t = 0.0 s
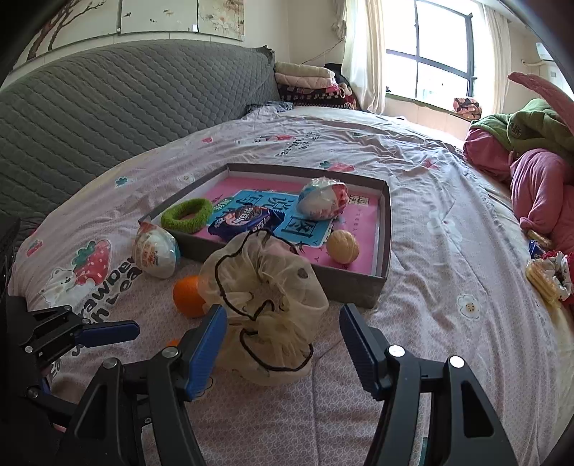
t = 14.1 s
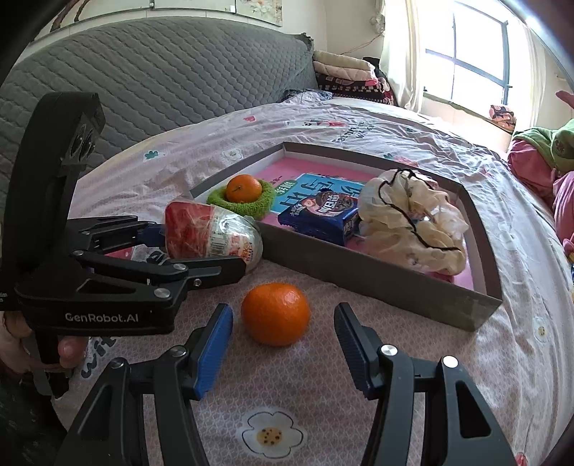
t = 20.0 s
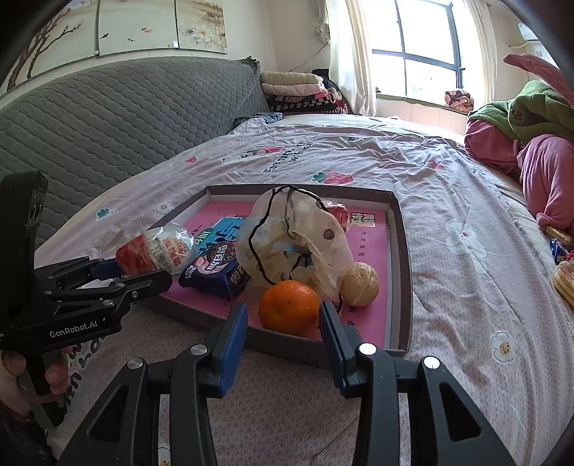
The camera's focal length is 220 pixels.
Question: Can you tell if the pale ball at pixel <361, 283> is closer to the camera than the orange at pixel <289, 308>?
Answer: nope

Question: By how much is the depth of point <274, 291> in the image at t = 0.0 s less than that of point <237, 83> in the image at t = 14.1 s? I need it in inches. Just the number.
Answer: 26.3

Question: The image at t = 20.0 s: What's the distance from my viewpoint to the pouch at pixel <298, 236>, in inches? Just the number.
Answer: 6.4

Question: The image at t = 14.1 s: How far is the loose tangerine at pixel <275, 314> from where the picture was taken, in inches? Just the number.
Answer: 4.5

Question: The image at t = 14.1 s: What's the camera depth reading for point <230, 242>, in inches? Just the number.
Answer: 5.5

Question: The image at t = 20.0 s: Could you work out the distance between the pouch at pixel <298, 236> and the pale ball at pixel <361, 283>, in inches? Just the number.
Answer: 2.2

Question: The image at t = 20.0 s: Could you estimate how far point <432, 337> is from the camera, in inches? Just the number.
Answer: 5.2

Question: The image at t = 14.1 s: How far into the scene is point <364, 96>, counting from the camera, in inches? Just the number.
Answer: 55.1

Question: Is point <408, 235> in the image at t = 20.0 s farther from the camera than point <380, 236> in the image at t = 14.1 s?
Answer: yep

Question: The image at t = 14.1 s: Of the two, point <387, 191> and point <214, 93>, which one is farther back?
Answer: point <214, 93>

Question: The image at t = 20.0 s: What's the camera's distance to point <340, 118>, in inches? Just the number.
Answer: 46.8

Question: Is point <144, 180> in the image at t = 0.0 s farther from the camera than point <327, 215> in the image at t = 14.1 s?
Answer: yep

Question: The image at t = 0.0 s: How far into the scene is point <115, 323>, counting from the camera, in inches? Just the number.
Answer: 5.1

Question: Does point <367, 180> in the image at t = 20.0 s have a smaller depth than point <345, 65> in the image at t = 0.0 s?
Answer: yep

